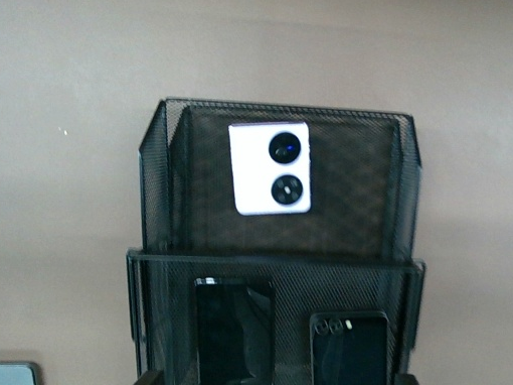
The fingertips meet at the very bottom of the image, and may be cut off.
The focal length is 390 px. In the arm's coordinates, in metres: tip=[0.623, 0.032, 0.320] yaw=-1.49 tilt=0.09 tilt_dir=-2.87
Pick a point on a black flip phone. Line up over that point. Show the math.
Black flip phone: pixel (233, 305)
Going straight down, the gripper lands at: (293, 237)
Offset right in the image ≈ -0.054 m
Offset up in the image ≈ -0.037 m
Image right, in the arm's axes = (cos(yaw), sin(yaw)) = (cos(-1.49), sin(-1.49)) = (0.081, -0.997)
Image up, in the arm's axes = (-sin(yaw), cos(yaw)) = (0.997, 0.081)
Move = offset right × image right + offset up × image up = -0.054 × (0.081, -0.997) + (-0.037) × (0.997, 0.081) = (-0.041, 0.051) m
New position = tip + move = (0.623, 0.032) + (-0.041, 0.051) = (0.582, 0.083) m
Distance to move = √((-0.041)² + 0.051²) = 0.065 m
Lined up before the move (within 0.02 m)? 0.065 ≥ 0.02, so no
